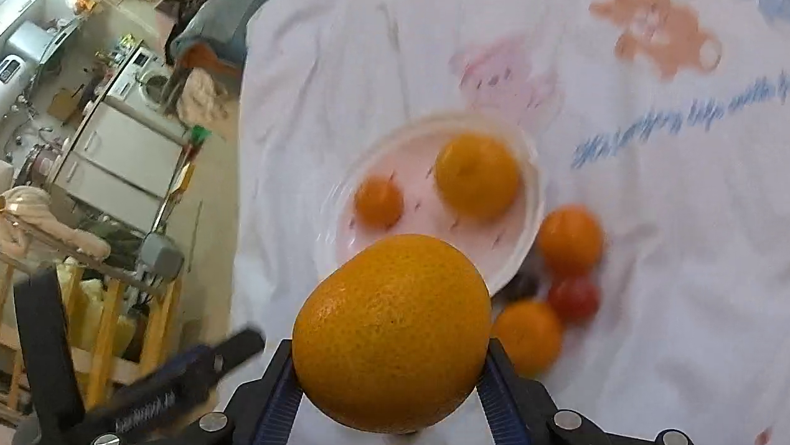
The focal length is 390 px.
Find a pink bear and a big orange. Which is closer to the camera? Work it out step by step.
Pink bear: at (500, 83), depth ≈ 32.0 cm
Big orange: at (390, 339), depth ≈ 9.6 cm
Comparison: 9.6 < 32.0
Closer: big orange
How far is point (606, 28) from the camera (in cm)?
26.3
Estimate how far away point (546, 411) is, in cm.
8.0
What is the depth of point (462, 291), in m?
0.106
